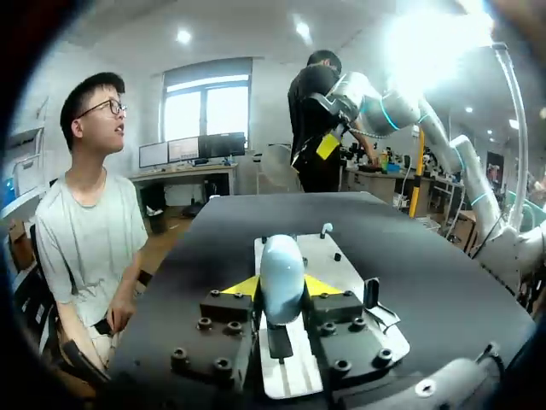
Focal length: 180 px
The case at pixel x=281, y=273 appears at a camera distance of 8 centimetres.
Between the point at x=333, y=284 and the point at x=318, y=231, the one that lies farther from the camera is the point at x=318, y=231.
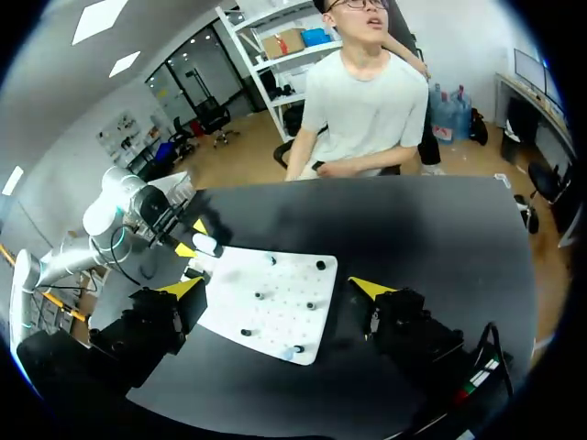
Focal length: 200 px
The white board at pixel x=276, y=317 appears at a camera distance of 24 centimetres.
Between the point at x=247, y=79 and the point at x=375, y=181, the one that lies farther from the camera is the point at x=247, y=79.
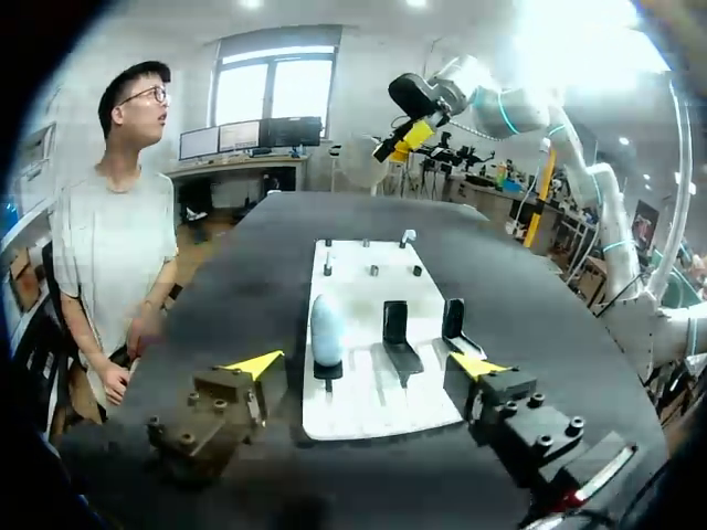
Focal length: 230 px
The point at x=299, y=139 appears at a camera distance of 204 centimetres.
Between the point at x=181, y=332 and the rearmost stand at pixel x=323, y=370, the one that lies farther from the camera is the point at x=181, y=332.
